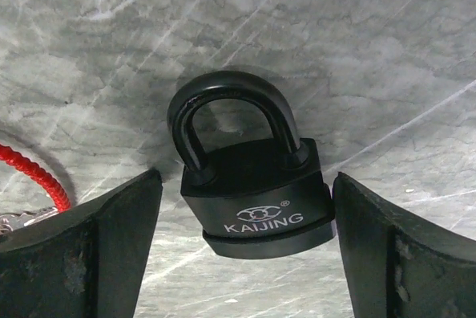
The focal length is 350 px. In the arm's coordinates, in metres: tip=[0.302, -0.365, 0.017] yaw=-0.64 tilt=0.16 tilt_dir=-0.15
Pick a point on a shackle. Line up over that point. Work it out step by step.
Shackle: pixel (226, 83)
Going straight down, the gripper lands at: (245, 176)
Error right in the picture ≈ -0.005 m
Error up in the picture ≈ 0.056 m
Picture right, in the arm's axes = (cos(yaw), sin(yaw)) = (cos(-0.64), sin(-0.64)) = (0.802, -0.597)
Picture up, in the arm's axes = (-sin(yaw), cos(yaw)) = (0.597, 0.802)
Move = error right · picture right + error up · picture up = -0.005 · (0.802, -0.597) + 0.056 · (0.597, 0.802) = (0.029, 0.048) m
New position = tip + move = (0.302, -0.365) + (0.029, 0.048) = (0.331, -0.317) m
Distance to move = √(0.029² + 0.048²) = 0.056 m
Lined up before moving (within 0.02 m)? 0.056 ≥ 0.02, so no
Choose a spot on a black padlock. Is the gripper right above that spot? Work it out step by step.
Black padlock: pixel (254, 189)
Going straight down, the gripper lands at: (245, 176)
Error right in the picture ≈ 0.001 m
Error up in the picture ≈ 0.018 m (as if seen from straight overhead; perspective puts the point's pixel below the landing spot)
Picture right, in the arm's axes = (cos(yaw), sin(yaw)) = (cos(-0.64), sin(-0.64)) = (0.802, -0.597)
Picture up, in the arm's axes = (-sin(yaw), cos(yaw)) = (0.597, 0.802)
Move = error right · picture right + error up · picture up = 0.001 · (0.802, -0.597) + 0.018 · (0.597, 0.802) = (0.012, 0.014) m
New position = tip + move = (0.302, -0.365) + (0.012, 0.014) = (0.314, -0.351) m
Distance to move = √(0.012² + 0.014²) = 0.018 m
Lined up (within 0.02 m)? 0.018 < 0.02, so yes
